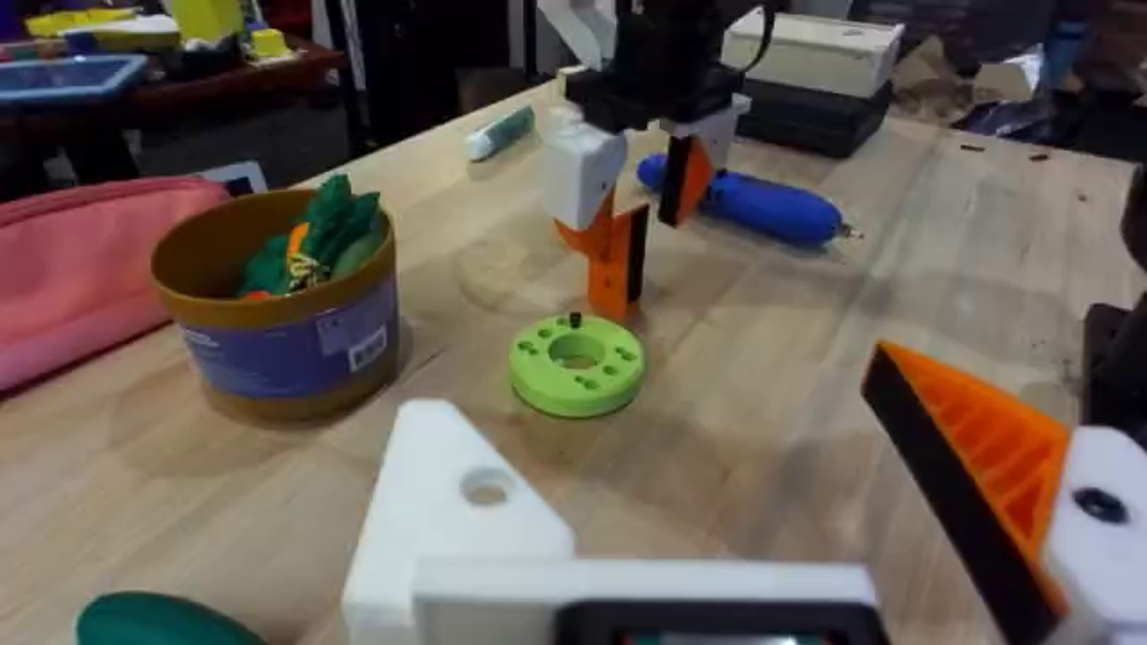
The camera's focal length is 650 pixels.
will need to grip the bright green round disc at pixel (x=576, y=361), how wide is it
A rough figure will do. Don't use digits. nine centimetres
Report the depth value at the bright green round disc at pixel (x=576, y=361). A rough figure will do. Don't use digits. forty-five centimetres
